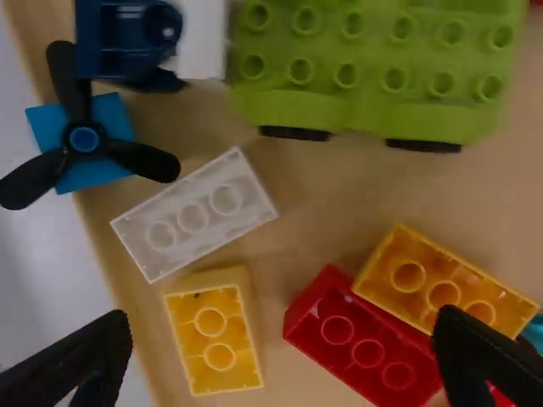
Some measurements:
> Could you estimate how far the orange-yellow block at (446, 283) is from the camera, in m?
~0.133 m
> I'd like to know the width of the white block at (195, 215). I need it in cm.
~3.3 cm
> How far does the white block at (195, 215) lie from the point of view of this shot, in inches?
~5.8 in
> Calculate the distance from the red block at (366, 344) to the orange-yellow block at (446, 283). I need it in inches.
~1.6 in
